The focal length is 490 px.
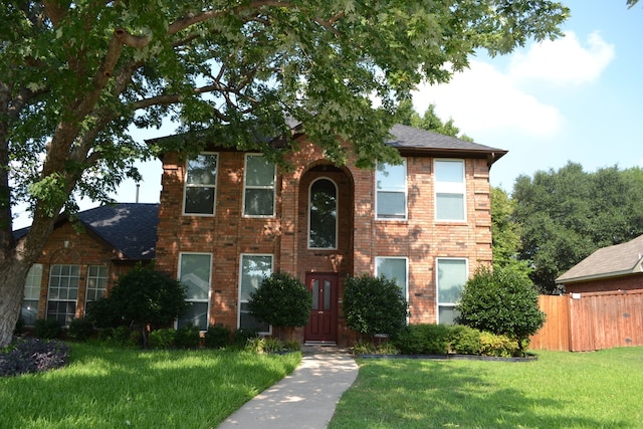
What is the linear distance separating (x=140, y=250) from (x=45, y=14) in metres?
7.59

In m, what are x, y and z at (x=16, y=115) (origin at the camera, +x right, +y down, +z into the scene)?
(-7.19, -2.34, 11.62)

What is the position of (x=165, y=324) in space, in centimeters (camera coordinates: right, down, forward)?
(-438, 307, 1383)

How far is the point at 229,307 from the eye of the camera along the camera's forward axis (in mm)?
14516

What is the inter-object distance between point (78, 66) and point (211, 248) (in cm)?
784

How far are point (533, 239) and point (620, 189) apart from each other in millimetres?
9264

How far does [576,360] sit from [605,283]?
430 inches

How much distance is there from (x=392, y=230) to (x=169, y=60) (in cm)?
939

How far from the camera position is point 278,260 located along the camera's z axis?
14.7 metres

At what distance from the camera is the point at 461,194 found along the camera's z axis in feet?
50.3

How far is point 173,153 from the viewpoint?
1518 cm

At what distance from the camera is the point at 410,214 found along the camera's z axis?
15.1 m

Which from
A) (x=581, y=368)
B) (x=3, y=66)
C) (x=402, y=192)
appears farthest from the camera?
(x=402, y=192)

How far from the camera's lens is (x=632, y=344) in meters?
16.0

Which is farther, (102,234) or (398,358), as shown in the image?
(102,234)

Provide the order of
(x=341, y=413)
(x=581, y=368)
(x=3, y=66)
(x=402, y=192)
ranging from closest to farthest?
1. (x=341, y=413)
2. (x=3, y=66)
3. (x=581, y=368)
4. (x=402, y=192)

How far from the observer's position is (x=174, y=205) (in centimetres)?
1501

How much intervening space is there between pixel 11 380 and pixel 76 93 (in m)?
4.51

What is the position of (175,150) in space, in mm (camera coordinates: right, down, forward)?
(-4176, -1837, 14078)

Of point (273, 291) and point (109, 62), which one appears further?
point (273, 291)

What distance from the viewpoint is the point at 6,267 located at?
10.1m

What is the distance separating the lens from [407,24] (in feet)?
21.3

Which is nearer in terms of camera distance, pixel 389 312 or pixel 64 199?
pixel 64 199
